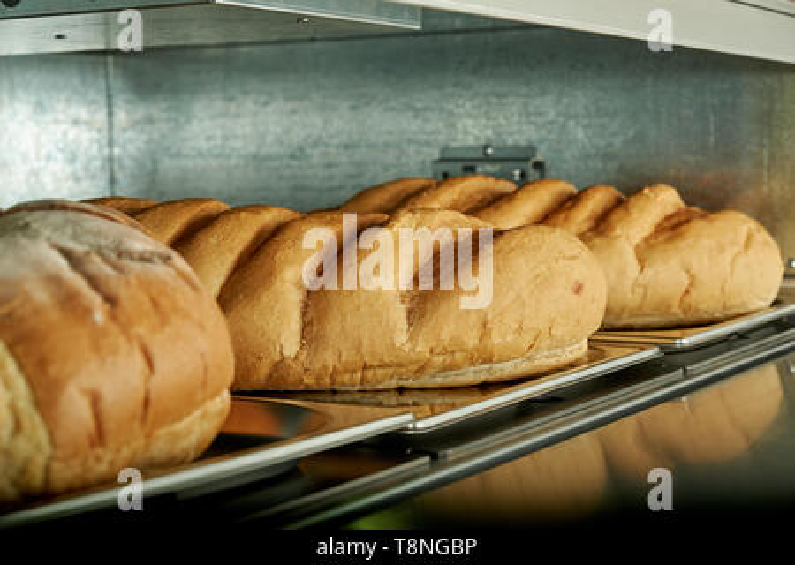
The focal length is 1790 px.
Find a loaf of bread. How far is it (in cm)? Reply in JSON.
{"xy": [391, 315], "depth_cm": 81.9}
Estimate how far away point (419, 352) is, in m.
0.819
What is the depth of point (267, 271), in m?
0.828
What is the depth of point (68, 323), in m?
0.622
